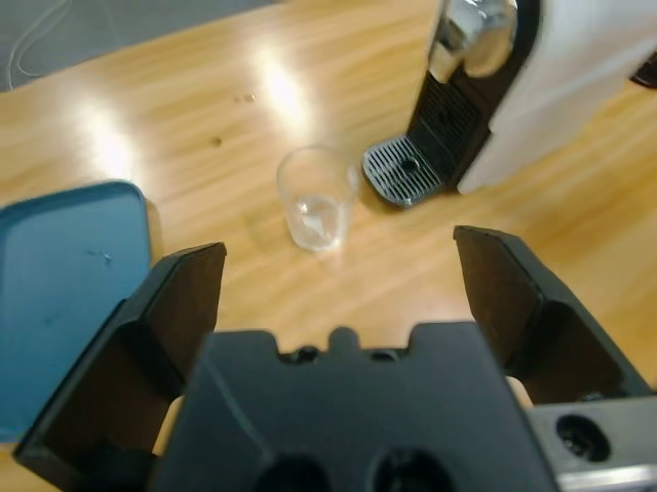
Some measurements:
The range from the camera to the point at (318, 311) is 308 mm.
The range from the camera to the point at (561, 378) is 73 mm.
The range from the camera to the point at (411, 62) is 445 mm.
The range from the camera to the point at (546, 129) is 313 mm.
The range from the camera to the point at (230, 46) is 435 mm.
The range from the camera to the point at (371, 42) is 455 mm.
